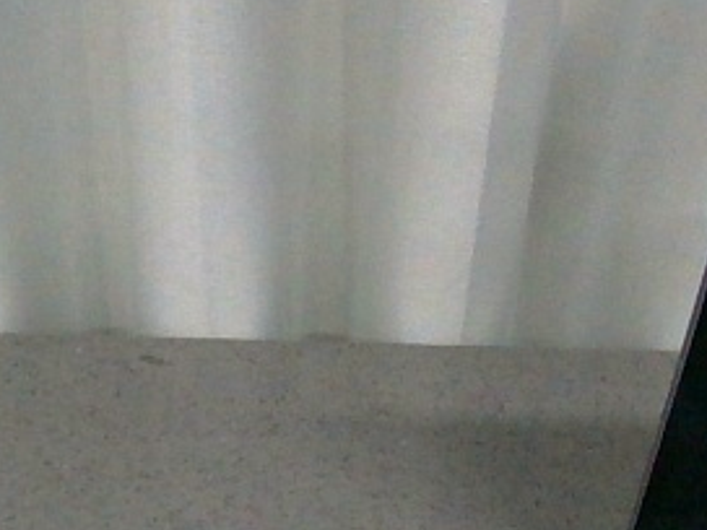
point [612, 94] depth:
59.7 cm
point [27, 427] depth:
53.4 cm
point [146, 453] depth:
52.3 cm
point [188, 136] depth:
56.0 cm
